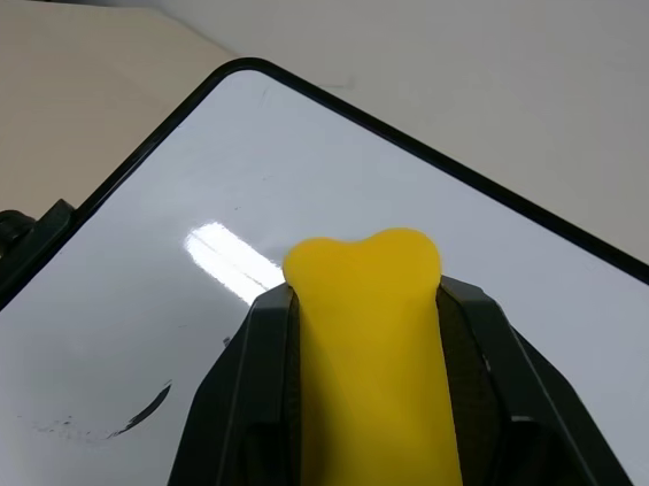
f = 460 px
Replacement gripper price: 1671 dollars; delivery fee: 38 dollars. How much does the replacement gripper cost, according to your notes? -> The replacement gripper costs 1671 dollars.
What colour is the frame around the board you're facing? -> Black
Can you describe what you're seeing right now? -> I see a smooth yellow object between my dark gripper fingers, in front of a black-framed whiteboard with a dark marker smudge on it.
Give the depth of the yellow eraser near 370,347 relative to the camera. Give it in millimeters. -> 89
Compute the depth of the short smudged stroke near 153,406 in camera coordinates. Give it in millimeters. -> 110
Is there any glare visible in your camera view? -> Yes, a bright patch of light is reflecting off the glossy white surface.
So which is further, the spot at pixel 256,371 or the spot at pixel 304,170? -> spot at pixel 304,170
